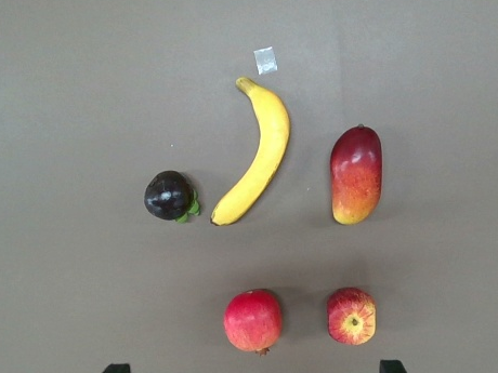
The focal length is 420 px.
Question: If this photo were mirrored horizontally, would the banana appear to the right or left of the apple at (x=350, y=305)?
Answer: Right.

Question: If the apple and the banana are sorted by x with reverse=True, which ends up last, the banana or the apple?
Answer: The banana.

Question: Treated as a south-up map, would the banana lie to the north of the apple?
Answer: No.

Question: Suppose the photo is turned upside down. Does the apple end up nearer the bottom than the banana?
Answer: No.

